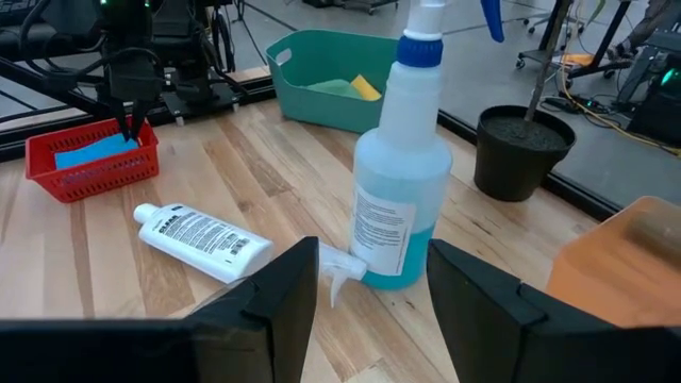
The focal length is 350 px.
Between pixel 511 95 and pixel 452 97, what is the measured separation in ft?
1.63

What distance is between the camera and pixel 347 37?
68.9 cm

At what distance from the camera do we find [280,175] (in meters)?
0.53

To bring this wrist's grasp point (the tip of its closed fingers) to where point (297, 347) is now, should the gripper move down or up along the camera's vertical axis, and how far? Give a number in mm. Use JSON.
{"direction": "down", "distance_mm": 17}

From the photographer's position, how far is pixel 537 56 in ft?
10.40

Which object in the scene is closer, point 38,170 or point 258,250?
point 258,250

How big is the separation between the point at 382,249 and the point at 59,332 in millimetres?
305

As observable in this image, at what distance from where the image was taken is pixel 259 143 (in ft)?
1.95

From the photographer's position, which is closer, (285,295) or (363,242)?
(285,295)

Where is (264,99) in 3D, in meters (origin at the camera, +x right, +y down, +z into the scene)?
(-0.160, -0.197, 0.725)

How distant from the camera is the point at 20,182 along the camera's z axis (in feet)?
1.65

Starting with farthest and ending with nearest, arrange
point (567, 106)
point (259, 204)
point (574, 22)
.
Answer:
1. point (574, 22)
2. point (567, 106)
3. point (259, 204)

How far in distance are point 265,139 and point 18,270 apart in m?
0.36

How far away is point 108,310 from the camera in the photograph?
34.9cm

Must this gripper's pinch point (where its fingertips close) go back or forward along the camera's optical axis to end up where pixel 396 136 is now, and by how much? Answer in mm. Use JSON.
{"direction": "forward", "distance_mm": 167}

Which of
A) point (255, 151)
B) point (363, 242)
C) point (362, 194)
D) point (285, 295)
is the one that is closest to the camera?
point (285, 295)

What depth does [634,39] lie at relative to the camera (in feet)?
8.63

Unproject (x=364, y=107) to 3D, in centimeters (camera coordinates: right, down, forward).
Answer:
(3.9, -14.1, 57.0)

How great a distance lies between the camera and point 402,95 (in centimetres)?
25.8

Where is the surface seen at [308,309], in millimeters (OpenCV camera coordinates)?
(-8, 30, 90)

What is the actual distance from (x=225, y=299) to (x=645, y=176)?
2.64 metres

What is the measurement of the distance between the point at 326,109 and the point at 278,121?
10.8 centimetres

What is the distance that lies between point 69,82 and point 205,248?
0.29 metres

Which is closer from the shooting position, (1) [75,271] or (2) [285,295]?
(2) [285,295]

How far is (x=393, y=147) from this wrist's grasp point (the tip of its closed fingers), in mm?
184

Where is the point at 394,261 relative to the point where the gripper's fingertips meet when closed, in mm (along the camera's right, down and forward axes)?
(42, 48, 229)

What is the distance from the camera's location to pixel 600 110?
102.26 inches
